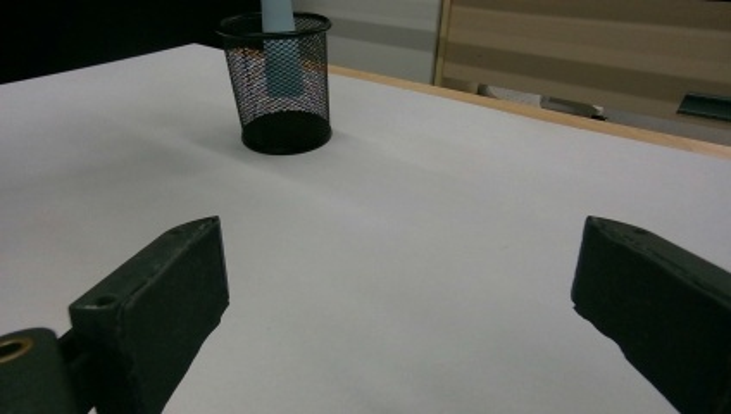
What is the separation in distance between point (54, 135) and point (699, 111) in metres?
1.53

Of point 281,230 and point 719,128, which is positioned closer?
point 281,230

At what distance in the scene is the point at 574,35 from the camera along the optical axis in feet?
3.91

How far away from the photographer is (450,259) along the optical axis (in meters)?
0.22

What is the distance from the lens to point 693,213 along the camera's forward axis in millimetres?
259

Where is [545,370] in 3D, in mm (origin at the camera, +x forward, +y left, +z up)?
(164, -80, -72)

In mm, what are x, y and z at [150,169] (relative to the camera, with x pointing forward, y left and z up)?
(297, 170, 29)

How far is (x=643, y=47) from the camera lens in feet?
3.66

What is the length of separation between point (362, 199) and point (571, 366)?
159 millimetres

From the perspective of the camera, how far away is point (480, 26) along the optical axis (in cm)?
133.3

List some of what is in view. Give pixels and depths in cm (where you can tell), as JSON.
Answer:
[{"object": "brush handle", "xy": [280, 47], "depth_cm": 27.2}, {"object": "mesh cup", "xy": [280, 83]}]

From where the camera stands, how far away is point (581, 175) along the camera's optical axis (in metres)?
0.30

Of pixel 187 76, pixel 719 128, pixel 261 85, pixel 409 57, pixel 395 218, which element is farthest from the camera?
pixel 409 57

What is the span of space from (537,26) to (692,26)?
15.92 inches

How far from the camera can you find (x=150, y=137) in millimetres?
346

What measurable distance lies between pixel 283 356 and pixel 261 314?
0.089 feet

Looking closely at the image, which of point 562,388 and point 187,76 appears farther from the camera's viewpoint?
point 187,76

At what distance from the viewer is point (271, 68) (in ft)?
0.92
